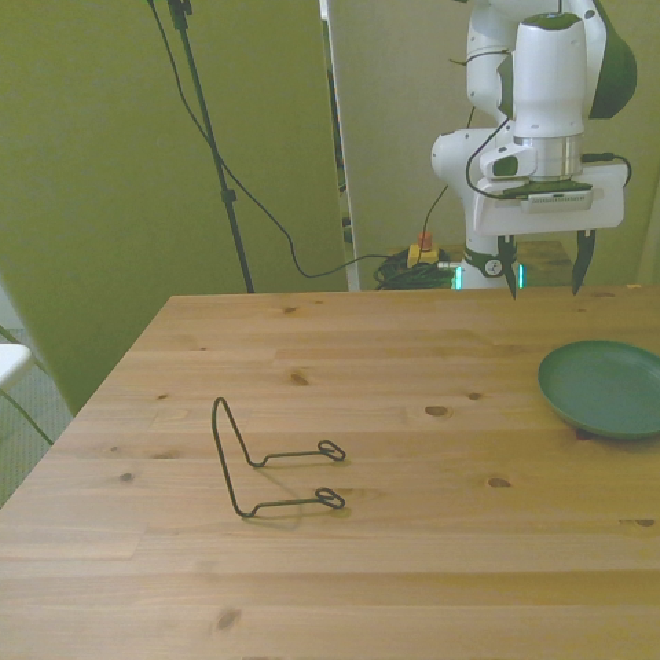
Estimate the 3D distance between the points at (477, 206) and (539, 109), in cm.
13.6
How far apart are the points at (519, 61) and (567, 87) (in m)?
0.065
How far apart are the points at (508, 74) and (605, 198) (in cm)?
19.9
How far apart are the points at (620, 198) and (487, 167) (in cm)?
18.0
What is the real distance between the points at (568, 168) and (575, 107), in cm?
6.8
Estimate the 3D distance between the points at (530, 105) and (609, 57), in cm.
14.5
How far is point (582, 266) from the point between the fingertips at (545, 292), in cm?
6.3
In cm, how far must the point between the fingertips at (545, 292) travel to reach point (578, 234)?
9.5
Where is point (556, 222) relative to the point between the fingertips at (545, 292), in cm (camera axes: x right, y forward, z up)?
-0.2, -6.6, 8.8
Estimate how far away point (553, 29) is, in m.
0.595
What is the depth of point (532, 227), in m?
0.713
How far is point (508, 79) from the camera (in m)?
0.672
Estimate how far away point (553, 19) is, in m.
0.601
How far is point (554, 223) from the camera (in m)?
0.709
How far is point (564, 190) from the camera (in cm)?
69.2
